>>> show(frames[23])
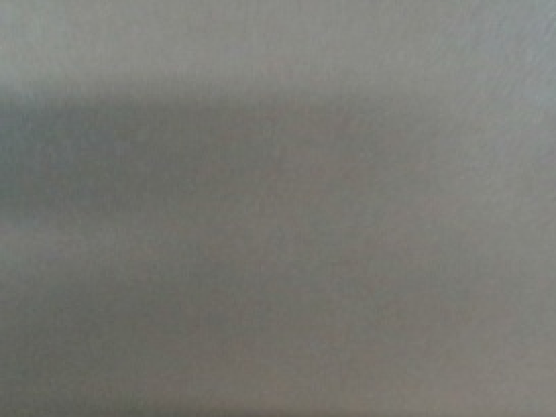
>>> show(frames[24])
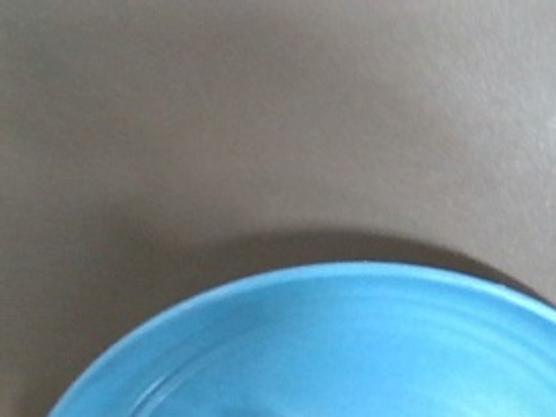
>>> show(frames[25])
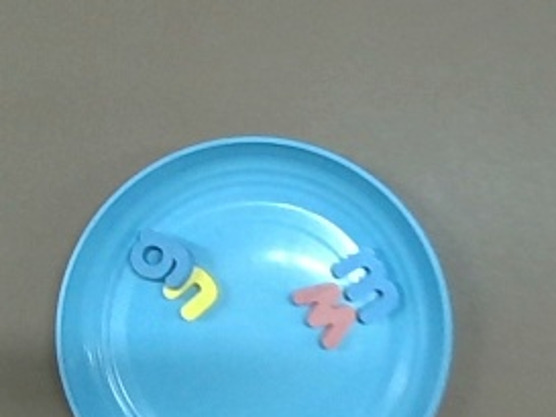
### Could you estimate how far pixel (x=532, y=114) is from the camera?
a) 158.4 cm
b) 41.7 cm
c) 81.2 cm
b)

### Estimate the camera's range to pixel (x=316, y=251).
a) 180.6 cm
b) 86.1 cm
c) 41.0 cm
c)

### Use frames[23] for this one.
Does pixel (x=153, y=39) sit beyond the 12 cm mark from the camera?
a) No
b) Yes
b)

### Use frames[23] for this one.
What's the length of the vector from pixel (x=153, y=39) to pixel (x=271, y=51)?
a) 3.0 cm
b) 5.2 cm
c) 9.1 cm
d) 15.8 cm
a)

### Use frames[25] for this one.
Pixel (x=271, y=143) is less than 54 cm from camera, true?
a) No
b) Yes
b)

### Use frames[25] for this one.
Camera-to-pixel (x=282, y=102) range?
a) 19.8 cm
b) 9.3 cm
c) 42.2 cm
c)

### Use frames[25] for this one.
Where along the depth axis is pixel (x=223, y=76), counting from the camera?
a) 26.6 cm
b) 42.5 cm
b)

